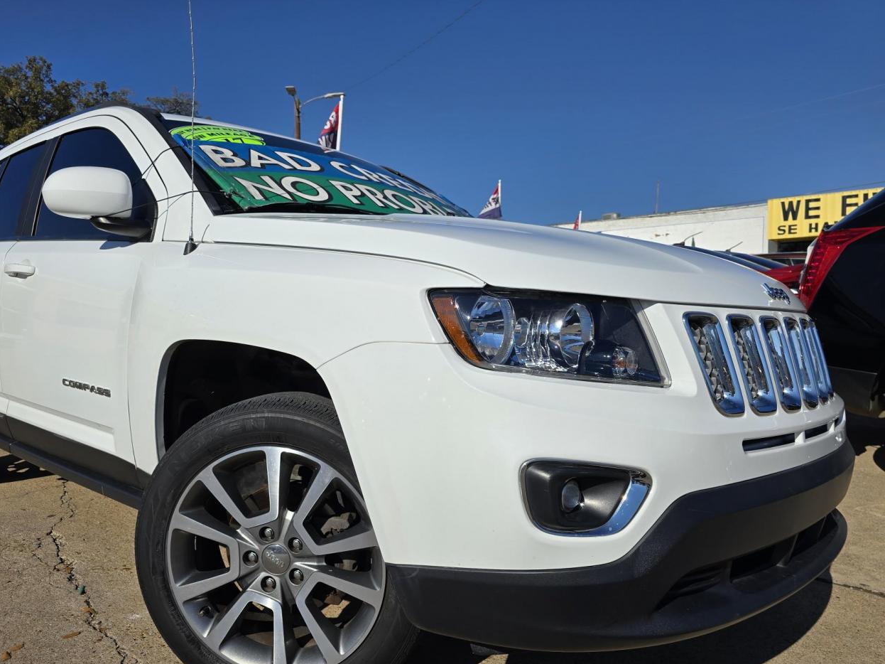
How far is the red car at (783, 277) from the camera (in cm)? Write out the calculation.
Endpoints: (764, 271), (801, 271)
Physical span ~ 33.3 cm
Span in the image = 801 - 764 = 37 px
Focal length ~ 760 px
Distance = focal length * physical span / span in the image = 760 * 33.3 / 37 = 684.0 cm
